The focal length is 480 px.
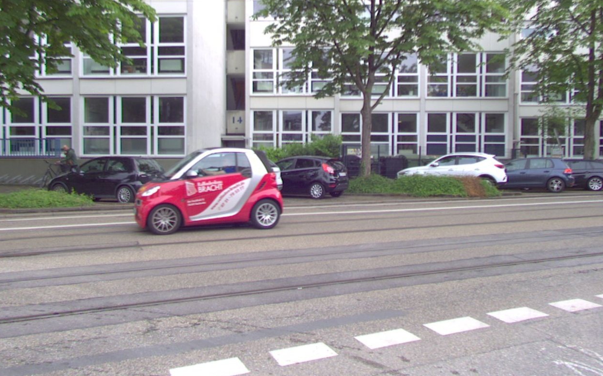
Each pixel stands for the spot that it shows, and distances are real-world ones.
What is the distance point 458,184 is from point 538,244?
32.5ft

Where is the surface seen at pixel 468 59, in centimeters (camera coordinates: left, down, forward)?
(-1146, -858, 3282)

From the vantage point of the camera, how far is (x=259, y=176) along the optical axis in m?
8.93

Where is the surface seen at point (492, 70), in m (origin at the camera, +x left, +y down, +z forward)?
(-13.19, -7.88, 33.04)

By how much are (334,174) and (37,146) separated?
50.3 feet

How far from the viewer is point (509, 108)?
30.2 metres

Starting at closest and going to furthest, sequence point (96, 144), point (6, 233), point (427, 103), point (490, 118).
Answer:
point (6, 233), point (96, 144), point (427, 103), point (490, 118)

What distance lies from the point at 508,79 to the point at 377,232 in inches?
881

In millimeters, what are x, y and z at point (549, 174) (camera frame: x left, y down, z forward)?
(-10140, -535, 19908)

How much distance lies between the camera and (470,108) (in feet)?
99.7

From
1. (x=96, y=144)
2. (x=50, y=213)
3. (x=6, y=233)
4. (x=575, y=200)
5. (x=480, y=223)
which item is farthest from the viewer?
(x=96, y=144)

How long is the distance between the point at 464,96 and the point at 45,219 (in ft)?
91.1

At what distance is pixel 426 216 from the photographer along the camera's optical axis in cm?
1127

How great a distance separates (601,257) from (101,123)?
23.6m

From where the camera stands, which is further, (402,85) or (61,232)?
(402,85)

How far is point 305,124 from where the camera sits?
96.0ft

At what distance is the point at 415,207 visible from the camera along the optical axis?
545 inches

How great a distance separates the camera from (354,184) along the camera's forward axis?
18.8 meters

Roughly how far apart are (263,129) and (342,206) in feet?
66.1

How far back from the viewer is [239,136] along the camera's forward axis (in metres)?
30.5

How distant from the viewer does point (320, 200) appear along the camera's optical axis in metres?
9.58

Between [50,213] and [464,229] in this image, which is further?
[50,213]

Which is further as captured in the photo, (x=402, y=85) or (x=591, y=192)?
(x=402, y=85)
